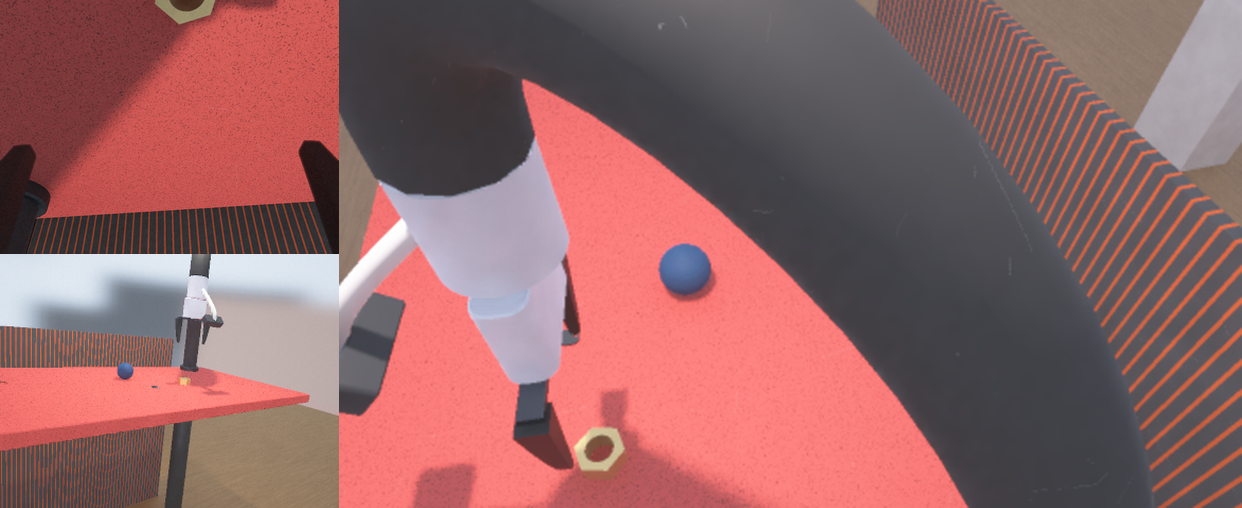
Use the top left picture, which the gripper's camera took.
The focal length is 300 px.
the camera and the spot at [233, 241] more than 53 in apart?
no
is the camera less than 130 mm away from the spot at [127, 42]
no
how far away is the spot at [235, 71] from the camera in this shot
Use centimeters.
26.3 cm
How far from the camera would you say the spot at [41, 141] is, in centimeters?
33.0 cm
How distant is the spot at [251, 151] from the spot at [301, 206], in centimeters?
47.1 cm
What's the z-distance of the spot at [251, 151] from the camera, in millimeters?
351 mm
